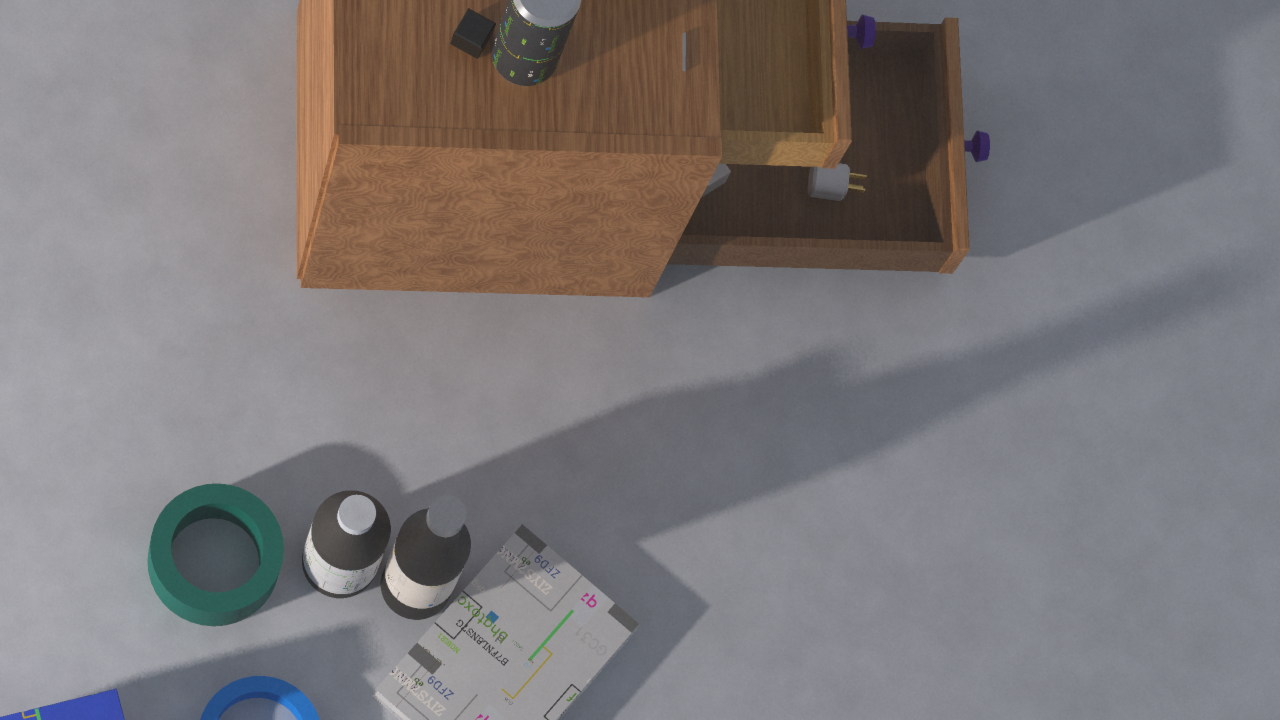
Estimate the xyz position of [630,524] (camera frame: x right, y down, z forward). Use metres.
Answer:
(-0.008, 0.140, 3.596)

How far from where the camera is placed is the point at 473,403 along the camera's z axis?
3.61 m

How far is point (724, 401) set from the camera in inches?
143.41

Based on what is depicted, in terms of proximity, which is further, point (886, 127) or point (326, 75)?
point (886, 127)

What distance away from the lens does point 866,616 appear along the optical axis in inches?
141.94

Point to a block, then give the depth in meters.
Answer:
[473, 33], 3.293 meters

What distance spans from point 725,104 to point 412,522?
42.3 centimetres

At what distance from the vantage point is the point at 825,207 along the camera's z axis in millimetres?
3691

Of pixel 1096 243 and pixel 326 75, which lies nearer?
pixel 326 75

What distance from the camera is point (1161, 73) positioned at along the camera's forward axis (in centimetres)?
380.1

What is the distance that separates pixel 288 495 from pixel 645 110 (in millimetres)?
491

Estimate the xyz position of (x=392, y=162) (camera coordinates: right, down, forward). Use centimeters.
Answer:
(-19.5, -15.5, 331.8)

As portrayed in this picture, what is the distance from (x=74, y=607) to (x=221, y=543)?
0.439 feet

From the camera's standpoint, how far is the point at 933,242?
3.64m

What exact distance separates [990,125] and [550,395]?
478mm

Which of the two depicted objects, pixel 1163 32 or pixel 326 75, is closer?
pixel 326 75

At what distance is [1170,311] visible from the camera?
12.250 feet

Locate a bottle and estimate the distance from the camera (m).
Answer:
[427, 559], 3.391 m

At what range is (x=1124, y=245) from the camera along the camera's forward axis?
374.6 cm
